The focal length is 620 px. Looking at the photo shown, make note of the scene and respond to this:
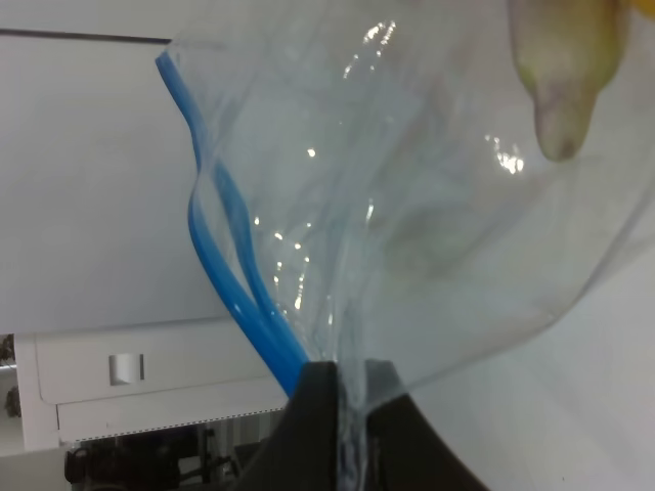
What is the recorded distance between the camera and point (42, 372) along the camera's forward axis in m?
1.232

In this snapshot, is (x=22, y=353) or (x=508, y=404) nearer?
(x=508, y=404)

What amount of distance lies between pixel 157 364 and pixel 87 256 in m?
0.619

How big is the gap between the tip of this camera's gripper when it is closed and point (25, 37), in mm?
521

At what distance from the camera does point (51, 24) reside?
52.3 centimetres

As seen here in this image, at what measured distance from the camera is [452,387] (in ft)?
1.057

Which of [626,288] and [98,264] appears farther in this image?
[98,264]

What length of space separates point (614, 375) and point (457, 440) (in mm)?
119

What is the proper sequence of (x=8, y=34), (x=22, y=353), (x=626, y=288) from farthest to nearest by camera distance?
(x=22, y=353), (x=8, y=34), (x=626, y=288)

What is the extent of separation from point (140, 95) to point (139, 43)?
0.154 ft

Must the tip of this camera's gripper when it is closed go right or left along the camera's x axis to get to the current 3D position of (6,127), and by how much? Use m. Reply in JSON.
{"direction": "left", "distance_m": 0.293}

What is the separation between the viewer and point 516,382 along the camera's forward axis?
27.5cm

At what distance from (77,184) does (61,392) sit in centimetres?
79.3

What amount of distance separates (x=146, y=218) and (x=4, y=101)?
17.6cm

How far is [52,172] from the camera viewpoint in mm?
606

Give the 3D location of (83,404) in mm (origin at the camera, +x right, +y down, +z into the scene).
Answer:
(-504, 324, 1287)

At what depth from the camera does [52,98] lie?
0.559 metres

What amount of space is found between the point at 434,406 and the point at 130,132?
0.402 meters

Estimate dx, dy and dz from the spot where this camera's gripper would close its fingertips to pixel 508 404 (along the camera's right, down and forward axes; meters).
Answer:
(0.078, 0.041, 0.162)

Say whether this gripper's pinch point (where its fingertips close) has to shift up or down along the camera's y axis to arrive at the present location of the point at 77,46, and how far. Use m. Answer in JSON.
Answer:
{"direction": "up", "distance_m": 0.200}

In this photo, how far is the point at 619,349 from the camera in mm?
220

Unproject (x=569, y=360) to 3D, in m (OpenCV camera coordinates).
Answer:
(0.093, 0.044, 0.244)

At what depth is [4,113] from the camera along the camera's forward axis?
559 mm

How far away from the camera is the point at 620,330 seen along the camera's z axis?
220 mm

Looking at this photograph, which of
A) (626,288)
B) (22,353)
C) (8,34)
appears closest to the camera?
(626,288)

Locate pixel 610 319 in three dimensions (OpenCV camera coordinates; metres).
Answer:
(0.100, 0.026, 0.225)
